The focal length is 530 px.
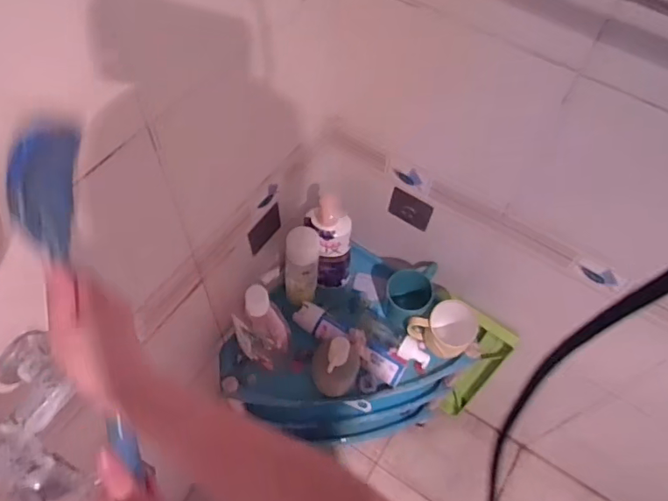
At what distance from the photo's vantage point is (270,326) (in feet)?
2.710

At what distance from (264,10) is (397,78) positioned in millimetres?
240

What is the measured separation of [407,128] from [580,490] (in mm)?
1042

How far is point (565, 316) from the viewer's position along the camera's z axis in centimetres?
94.4

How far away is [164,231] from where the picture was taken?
65.4 cm

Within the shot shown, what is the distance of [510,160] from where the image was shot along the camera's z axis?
0.744 m

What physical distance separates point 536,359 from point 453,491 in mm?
434

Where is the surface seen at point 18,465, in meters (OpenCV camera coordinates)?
(-0.285, 0.195, 0.482)

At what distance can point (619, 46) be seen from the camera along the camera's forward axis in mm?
530

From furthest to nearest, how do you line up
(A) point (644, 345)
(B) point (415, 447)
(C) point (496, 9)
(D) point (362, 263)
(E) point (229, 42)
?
(B) point (415, 447)
(D) point (362, 263)
(A) point (644, 345)
(C) point (496, 9)
(E) point (229, 42)

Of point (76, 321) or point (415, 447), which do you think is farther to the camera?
point (415, 447)

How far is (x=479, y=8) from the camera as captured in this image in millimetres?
661

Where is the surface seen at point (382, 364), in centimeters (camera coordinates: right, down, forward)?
(8.5, 20.2, 94.3)

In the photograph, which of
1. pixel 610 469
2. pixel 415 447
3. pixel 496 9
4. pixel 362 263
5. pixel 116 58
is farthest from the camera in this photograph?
pixel 415 447

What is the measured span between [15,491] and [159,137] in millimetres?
361

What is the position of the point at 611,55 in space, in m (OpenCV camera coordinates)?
(0.283, -0.198, 0.544)

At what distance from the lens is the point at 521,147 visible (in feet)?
2.351

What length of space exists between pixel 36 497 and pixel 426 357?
0.650 metres

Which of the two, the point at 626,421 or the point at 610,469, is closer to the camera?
the point at 626,421

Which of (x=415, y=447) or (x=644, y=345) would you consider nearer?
(x=644, y=345)

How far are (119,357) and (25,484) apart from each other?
0.196 m

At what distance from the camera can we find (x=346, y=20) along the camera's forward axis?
2.383ft

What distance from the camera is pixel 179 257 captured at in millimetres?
720
